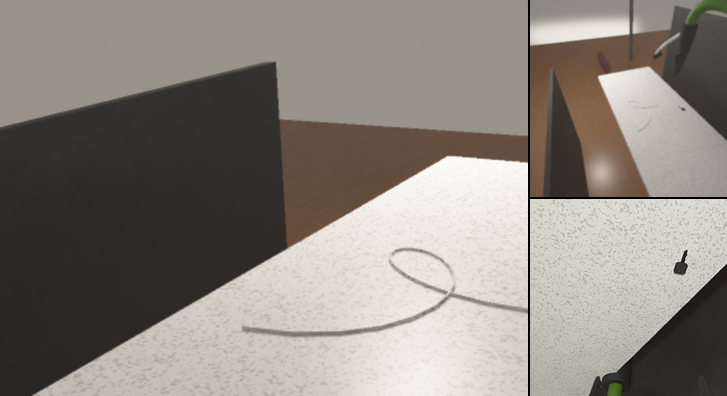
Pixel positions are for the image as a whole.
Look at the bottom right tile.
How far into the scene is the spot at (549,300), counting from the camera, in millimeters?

About 456 mm.

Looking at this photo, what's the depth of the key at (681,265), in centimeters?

About 36.9 cm.

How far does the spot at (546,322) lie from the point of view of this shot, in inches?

About 19.7 in.

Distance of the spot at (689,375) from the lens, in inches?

About 23.6 in.

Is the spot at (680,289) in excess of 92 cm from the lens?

No.

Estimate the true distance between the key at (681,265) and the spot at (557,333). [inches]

About 13.5 in.

